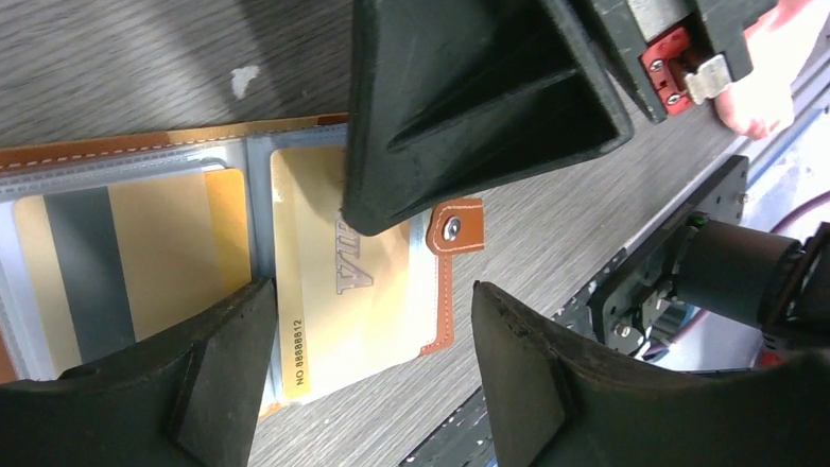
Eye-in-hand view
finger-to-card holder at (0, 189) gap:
99 mm
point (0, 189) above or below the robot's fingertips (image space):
above
